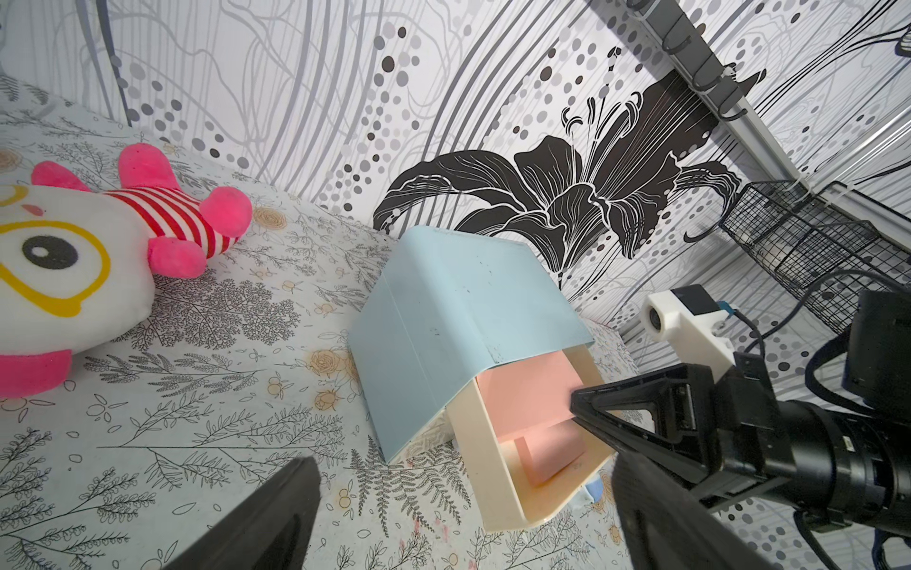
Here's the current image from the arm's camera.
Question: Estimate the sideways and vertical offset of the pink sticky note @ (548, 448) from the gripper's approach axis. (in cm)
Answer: 7.1 cm right and 13.9 cm down

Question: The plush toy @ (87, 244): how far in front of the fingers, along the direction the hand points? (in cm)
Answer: 13.6 cm

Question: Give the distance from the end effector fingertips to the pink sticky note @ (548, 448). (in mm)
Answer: 195 mm

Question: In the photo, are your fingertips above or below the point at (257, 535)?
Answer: above

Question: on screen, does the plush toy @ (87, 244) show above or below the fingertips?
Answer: above

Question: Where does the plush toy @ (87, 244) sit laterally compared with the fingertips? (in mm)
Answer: 244 mm left

